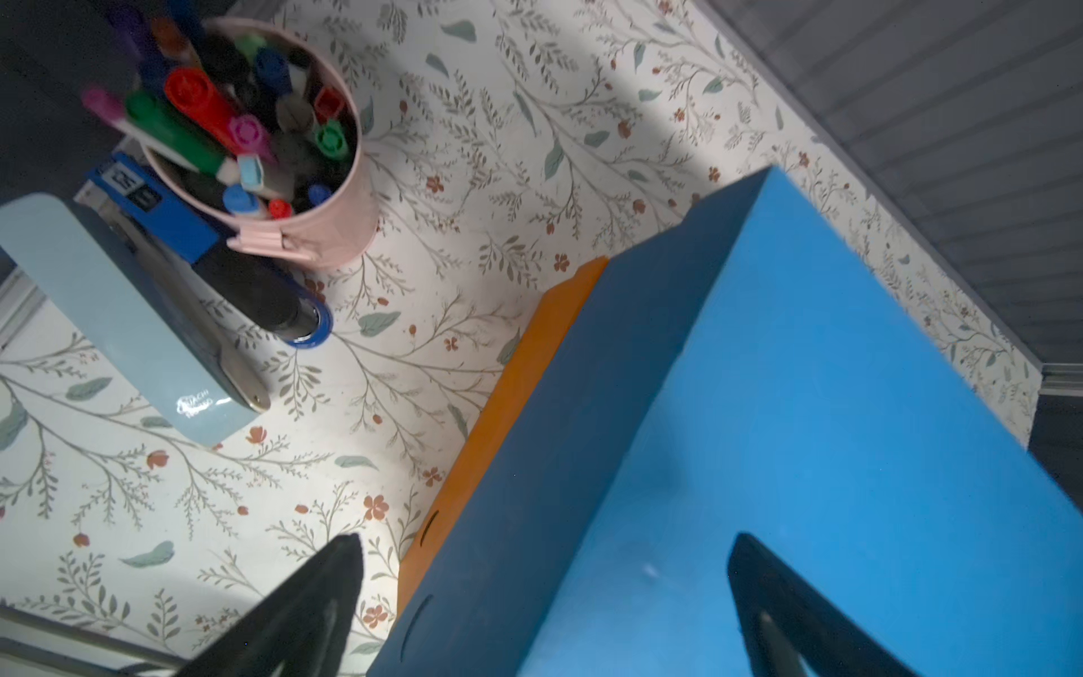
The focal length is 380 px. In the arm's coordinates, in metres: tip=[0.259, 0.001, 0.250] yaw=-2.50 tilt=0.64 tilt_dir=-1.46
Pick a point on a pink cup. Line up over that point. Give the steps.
Pink cup: at (329, 233)
Spot straight below the gripper: (441, 426)
Offset right in the image: about -0.074 m
Offset up in the image: about 0.119 m
Image right, in the arm's axes = (cos(yaw), sin(yaw)) = (cos(-2.50), sin(-2.50)) = (-0.801, -0.598)
Image up, in the arm's axes = (-sin(yaw), cos(yaw)) = (0.598, -0.801)
Move = offset right * image right + offset up * image up = -0.074 * (-0.801, -0.598) + 0.119 * (0.598, -0.801) = (0.130, -0.051) m
New position = tip + move = (0.259, 0.001) + (0.130, -0.051) = (0.389, -0.050) m
Length of the move = sqrt(0.130^2 + (-0.051)^2) = 0.140 m
Lined up to begin with (within 0.02 m)? 0.140 >= 0.02, so no
